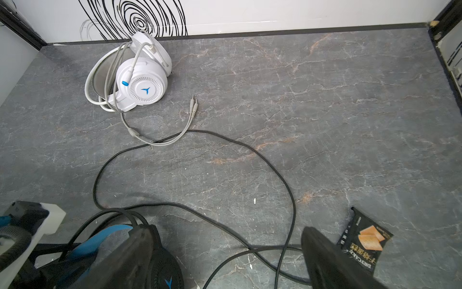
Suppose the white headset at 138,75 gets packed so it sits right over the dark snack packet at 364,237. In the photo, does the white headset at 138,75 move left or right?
right
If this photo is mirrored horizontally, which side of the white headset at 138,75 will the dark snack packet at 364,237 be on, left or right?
left
